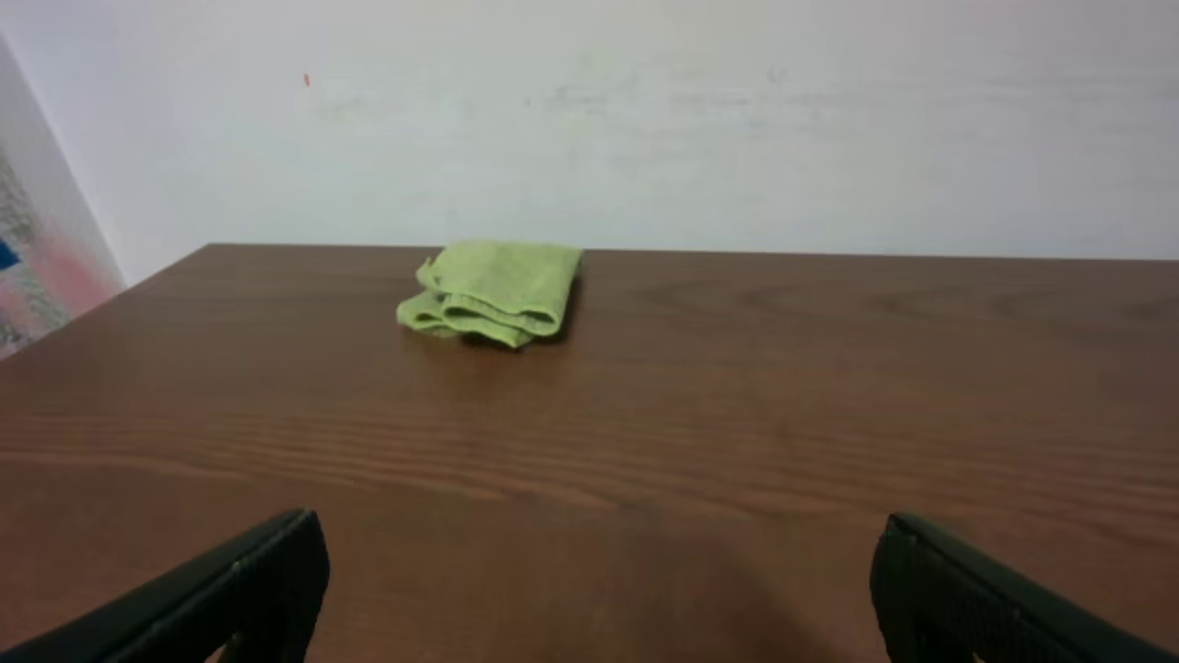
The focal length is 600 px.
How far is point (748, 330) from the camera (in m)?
0.480
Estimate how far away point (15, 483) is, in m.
0.362
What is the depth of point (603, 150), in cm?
61.0
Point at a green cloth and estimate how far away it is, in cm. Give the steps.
Position in the image: (498, 284)
Edges: (416, 278), (565, 301)
Apparent size = sqrt((565 - 416)^2 + (301 - 278)^2) = 151 px
Actual size: about 12.9 cm
Depth = focal length * actual size / apparent size = 600 * 12.9 / 151 = 51.3 cm
